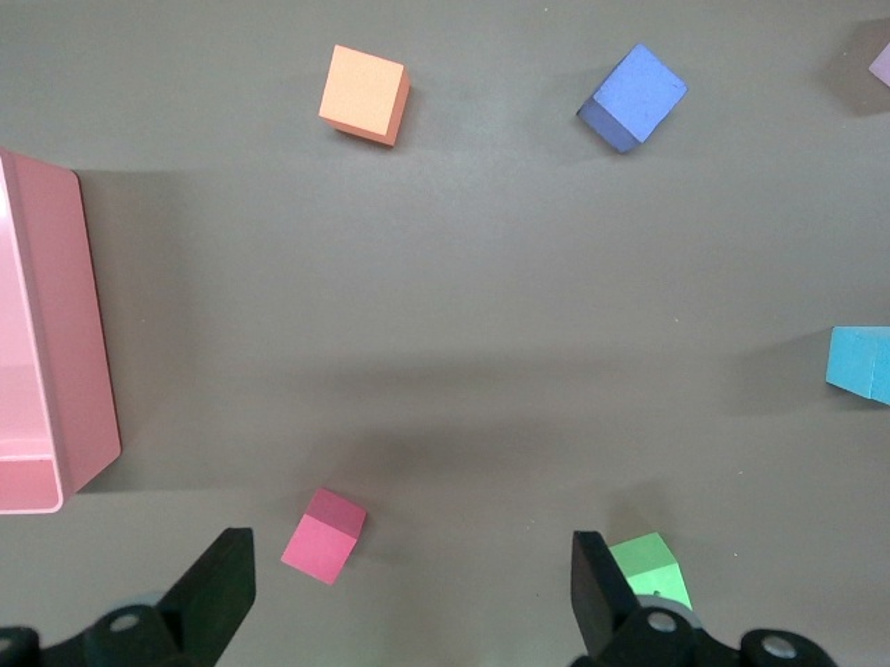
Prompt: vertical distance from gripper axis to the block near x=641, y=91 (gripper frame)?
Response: 24.7 centimetres up

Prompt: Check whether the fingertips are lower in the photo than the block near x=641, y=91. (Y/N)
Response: Y

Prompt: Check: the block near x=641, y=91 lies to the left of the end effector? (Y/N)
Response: N

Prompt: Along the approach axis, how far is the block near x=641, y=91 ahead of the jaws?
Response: 31.2 centimetres

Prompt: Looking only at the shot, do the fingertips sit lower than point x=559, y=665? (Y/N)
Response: N

